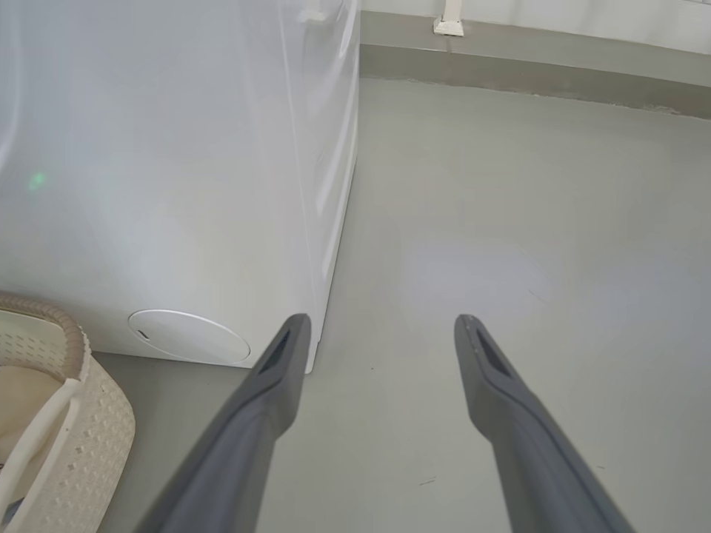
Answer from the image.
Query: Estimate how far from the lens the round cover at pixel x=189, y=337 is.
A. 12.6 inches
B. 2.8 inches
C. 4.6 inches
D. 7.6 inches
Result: A. 12.6 inches
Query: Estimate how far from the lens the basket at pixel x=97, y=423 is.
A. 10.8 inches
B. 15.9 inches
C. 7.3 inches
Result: A. 10.8 inches
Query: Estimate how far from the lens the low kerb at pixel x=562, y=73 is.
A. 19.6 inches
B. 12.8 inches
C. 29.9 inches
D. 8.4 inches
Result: C. 29.9 inches
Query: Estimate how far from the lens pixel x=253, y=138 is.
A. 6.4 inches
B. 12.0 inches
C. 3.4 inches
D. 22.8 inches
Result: A. 6.4 inches
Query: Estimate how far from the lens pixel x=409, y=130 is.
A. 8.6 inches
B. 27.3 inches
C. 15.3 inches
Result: B. 27.3 inches
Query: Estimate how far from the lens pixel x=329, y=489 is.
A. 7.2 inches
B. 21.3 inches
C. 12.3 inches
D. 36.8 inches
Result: C. 12.3 inches
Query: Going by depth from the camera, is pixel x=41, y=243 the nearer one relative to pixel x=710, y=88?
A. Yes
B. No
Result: A. Yes
